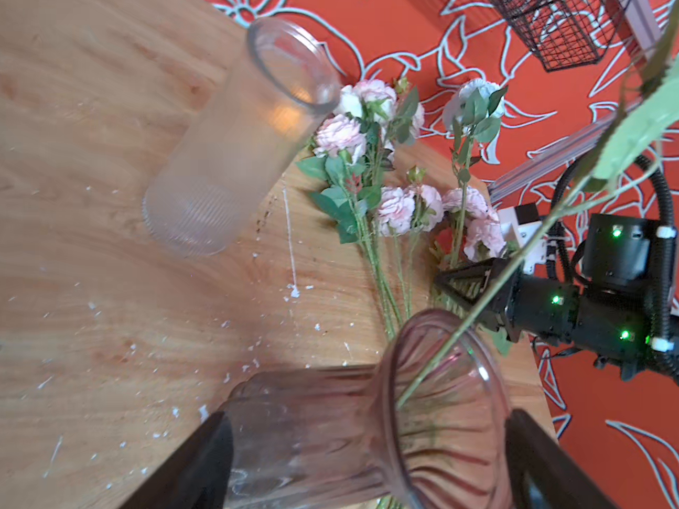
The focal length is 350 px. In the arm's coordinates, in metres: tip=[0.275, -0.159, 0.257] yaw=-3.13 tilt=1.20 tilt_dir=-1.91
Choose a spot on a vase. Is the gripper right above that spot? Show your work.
Vase: pixel (345, 447)
Spot straight below the gripper: (130, 469)
Gap right in the image ~ 0.062 m
Gap up in the image ~ 0.003 m
Image right, in the arm's axes = (cos(yaw), sin(yaw)) = (cos(-3.13), sin(-3.13)) = (-1.000, -0.012)
Image up, in the arm's axes = (-sin(yaw), cos(yaw)) = (0.012, -1.000)
Move = gap right * image right + gap up * image up = 0.062 * (-1.000, -0.012) + 0.003 * (0.012, -1.000) = (-0.062, -0.004) m
Target = tip + move = (0.275, -0.159) + (-0.062, -0.004) = (0.213, -0.163) m
Distance to move = sqrt((-0.062)**2 + (-0.004)**2) = 0.062 m
Lined up (within 0.02 m)? 0.062 >= 0.02, so no
